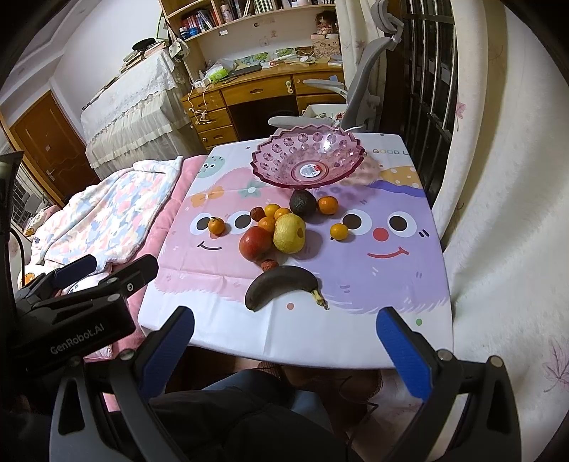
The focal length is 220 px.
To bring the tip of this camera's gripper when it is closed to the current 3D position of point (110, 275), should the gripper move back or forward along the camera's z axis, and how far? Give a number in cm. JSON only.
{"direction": "back", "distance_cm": 3.0}

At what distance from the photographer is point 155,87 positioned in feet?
3.67

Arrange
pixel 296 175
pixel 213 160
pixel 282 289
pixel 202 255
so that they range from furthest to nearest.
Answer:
pixel 213 160
pixel 296 175
pixel 202 255
pixel 282 289

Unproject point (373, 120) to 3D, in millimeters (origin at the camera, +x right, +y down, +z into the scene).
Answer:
(392, -552, 793)

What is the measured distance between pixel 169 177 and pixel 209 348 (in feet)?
2.76

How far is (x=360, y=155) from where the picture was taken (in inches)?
17.60

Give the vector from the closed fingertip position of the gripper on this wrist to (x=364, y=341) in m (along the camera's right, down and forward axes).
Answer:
(0.127, 0.120, 0.183)

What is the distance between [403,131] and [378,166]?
677 millimetres

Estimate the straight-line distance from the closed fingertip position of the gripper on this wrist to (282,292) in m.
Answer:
0.26

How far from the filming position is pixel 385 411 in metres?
0.64

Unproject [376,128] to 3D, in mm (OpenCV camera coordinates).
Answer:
(471, -598, 936)

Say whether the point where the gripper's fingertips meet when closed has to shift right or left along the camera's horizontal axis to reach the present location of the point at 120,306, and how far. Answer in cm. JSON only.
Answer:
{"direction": "left", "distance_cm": 7.6}

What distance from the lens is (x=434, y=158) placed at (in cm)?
59.9

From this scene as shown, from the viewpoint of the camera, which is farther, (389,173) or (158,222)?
(158,222)

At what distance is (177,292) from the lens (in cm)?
43.3

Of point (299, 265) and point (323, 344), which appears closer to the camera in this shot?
point (323, 344)

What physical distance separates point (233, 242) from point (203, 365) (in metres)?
0.89

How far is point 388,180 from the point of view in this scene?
0.48m

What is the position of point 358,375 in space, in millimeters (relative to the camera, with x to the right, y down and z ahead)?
(334, 598, 822)

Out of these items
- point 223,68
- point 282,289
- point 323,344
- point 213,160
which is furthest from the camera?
point 223,68

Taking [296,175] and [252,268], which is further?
[296,175]

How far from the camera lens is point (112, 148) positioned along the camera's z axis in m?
1.46

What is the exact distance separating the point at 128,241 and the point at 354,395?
3.911 ft

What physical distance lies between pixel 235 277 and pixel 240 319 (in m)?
0.09

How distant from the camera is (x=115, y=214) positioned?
2.944ft

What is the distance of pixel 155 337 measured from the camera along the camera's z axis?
0.271 feet

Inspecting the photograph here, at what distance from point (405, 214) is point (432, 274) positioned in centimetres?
14.7
